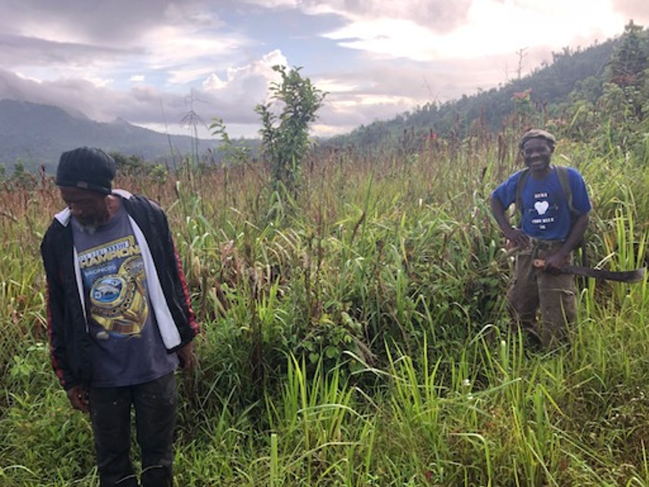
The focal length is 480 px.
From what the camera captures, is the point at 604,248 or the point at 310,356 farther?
the point at 604,248

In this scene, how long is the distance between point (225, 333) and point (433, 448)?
1.37m

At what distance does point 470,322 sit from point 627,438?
1.29 m

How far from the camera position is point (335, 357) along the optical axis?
2843 mm

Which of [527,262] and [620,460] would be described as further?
[527,262]

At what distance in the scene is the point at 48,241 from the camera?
212 cm

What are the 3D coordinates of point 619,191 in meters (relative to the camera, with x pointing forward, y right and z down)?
(4.13, 2.53, -0.44)

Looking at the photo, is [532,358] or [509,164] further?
[509,164]

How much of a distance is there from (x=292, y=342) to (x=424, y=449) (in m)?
1.00

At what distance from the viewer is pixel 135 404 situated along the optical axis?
2.23m

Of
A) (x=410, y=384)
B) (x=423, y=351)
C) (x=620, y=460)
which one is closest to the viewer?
(x=620, y=460)

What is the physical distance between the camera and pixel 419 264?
348 cm

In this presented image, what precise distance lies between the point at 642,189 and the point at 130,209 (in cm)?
421

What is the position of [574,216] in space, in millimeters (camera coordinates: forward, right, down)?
(3160, 1640, -177)

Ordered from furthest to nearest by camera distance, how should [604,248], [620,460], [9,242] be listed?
1. [9,242]
2. [604,248]
3. [620,460]

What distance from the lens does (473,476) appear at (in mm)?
2056

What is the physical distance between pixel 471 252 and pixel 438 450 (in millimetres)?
1835

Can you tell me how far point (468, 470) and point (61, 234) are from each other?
80.8 inches

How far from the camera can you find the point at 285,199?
195 inches

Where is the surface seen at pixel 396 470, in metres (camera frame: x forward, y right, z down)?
(2.11, 0.32, 1.01)

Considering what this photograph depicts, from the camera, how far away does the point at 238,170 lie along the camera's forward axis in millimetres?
5275

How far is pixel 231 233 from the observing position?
4189 mm

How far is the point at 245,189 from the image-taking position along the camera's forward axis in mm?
5097
